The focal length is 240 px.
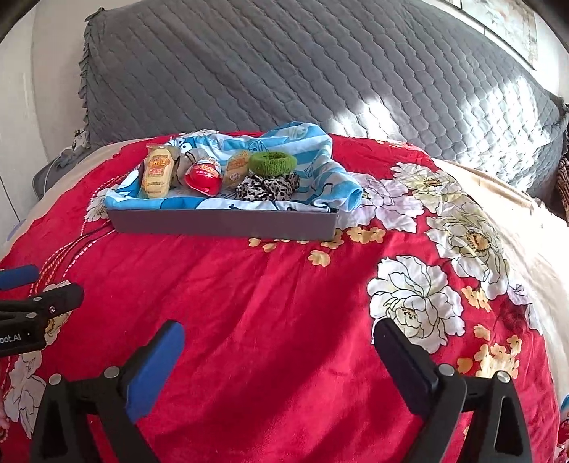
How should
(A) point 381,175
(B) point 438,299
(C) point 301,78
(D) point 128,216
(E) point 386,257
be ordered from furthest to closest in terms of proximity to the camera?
(C) point 301,78
(A) point 381,175
(D) point 128,216
(E) point 386,257
(B) point 438,299

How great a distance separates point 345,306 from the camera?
0.178 meters

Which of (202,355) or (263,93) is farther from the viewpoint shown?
(263,93)

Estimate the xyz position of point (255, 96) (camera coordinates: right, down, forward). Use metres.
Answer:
(-0.077, -0.377, 0.568)

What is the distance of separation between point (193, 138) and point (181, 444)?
0.468 m

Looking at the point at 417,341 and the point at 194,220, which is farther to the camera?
the point at 194,220

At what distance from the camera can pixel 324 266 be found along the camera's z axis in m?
0.216

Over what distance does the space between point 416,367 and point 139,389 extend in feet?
0.325

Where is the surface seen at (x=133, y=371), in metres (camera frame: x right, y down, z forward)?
(-0.053, 0.047, 0.058)

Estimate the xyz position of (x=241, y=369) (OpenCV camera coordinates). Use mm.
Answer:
(-30, 95, 139)

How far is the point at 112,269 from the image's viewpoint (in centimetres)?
21.5

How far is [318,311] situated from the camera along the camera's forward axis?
0.577 feet

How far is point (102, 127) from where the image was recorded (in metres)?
0.584

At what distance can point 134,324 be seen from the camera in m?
0.164

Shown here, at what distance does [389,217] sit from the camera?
0.270 metres

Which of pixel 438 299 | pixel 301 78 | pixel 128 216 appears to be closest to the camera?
pixel 438 299

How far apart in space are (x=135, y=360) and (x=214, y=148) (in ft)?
1.354

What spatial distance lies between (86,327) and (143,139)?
648 mm

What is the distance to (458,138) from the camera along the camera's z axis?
0.563 m

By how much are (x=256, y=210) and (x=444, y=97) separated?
2.347ft

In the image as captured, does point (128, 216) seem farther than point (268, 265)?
Yes

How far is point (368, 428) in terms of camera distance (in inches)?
3.96

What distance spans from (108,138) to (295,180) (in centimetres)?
74.9
